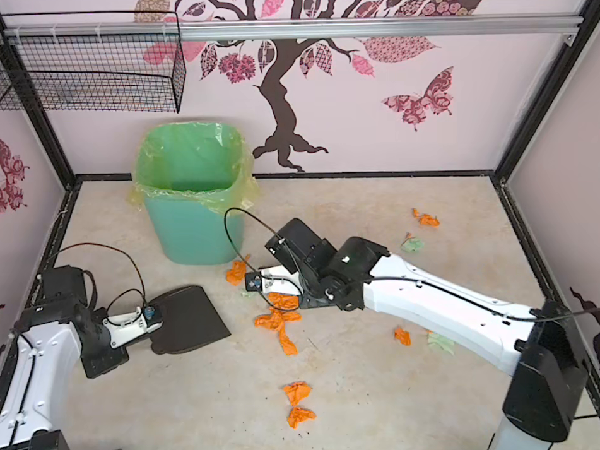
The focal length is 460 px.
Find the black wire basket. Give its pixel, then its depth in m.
(145, 73), 0.819 m
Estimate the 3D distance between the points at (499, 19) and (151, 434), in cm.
106.6
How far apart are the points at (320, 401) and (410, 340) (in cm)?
22.5
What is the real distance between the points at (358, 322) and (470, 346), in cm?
46.4
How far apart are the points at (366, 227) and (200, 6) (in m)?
0.623
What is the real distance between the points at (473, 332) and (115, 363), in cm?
54.5
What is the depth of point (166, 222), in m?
0.968
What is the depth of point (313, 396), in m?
0.873
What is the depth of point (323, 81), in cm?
106.6
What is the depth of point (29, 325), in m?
0.574
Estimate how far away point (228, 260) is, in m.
1.055
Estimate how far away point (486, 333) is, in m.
0.478
